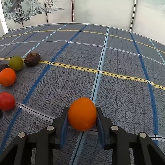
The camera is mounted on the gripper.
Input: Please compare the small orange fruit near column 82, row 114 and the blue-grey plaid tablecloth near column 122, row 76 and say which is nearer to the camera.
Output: small orange fruit
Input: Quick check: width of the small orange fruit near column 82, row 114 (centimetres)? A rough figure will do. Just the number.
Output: 3
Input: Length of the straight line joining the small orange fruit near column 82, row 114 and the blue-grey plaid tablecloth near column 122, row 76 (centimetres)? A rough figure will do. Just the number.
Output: 12
